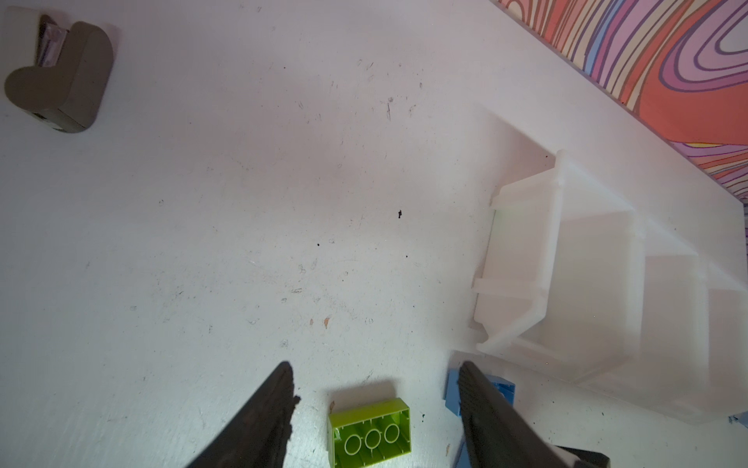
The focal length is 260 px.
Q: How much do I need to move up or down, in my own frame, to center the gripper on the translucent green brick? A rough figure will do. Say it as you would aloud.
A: Down thirteen centimetres.
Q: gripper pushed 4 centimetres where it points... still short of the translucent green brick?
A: Yes.
